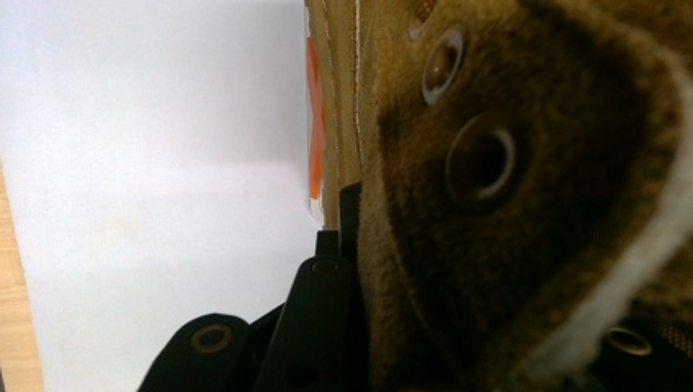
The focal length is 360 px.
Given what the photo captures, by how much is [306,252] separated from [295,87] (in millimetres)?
162

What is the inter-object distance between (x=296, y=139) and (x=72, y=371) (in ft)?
1.014

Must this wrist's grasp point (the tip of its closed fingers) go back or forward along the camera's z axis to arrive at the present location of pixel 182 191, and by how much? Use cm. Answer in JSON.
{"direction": "forward", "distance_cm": 21.5}

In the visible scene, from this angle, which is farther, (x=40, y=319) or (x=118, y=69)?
(x=40, y=319)

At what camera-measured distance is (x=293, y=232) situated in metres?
0.353

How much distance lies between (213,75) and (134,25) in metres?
0.074

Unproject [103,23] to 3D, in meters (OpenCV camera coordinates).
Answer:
(-0.203, -0.145, 0.295)

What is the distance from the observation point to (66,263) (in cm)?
32.0

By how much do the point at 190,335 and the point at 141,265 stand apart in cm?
31.3

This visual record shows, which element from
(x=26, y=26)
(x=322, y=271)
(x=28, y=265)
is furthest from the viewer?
(x=28, y=265)

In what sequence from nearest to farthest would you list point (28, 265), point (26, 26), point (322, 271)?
point (322, 271)
point (26, 26)
point (28, 265)

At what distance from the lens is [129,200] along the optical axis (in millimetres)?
320

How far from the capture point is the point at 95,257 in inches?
12.72

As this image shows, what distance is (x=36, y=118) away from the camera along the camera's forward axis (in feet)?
0.977

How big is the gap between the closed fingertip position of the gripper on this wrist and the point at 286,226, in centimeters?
24.9

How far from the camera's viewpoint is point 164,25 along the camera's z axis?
0.303 metres

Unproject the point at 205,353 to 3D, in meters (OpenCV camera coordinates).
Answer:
(-0.025, 0.028, 0.063)

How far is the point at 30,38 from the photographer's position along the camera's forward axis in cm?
28.8

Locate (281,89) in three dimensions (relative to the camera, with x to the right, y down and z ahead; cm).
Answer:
(-5.9, -9.9, 32.9)

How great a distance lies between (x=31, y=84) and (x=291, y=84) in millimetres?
215

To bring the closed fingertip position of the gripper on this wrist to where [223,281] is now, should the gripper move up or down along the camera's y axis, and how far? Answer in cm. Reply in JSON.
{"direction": "down", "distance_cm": 7.9}

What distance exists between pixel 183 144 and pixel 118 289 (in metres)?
0.152

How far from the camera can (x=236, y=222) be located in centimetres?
34.1

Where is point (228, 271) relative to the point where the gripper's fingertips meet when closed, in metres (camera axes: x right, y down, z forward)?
(-0.125, 0.069, 0.235)

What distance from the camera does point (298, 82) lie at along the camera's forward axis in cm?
33.1

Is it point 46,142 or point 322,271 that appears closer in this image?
point 322,271

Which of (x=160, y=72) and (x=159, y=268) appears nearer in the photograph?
(x=160, y=72)
